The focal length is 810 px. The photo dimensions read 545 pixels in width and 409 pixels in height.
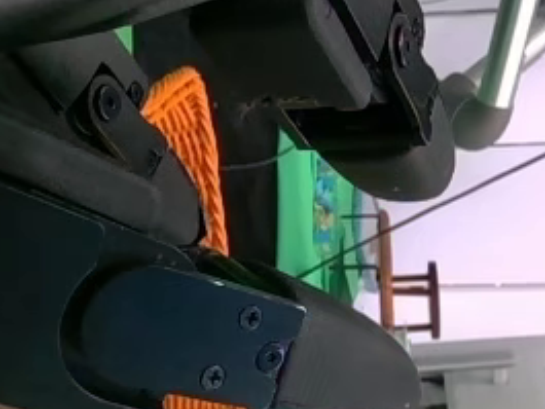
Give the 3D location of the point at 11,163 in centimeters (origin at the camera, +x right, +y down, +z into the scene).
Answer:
(-3.0, -0.5, 9.5)

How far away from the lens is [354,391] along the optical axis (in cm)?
13.4

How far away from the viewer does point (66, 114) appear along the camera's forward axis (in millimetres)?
108

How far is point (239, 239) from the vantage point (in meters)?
0.987

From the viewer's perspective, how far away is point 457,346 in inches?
70.30

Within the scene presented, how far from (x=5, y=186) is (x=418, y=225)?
225.1 centimetres

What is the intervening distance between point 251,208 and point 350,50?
2.802ft

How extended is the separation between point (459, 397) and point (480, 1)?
1.015 m

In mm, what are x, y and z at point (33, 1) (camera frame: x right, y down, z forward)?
(-22, -18, 73)

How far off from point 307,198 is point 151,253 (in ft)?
3.011

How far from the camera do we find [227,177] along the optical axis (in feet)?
3.169

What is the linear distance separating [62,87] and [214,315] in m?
0.037

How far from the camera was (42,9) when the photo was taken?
75mm

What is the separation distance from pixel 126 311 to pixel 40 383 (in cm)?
1.4

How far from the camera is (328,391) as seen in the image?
0.424 feet

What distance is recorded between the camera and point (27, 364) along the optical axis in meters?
0.103

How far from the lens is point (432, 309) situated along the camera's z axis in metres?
1.289

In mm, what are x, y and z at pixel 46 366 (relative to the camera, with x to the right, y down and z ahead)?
(-28, 20, 104)
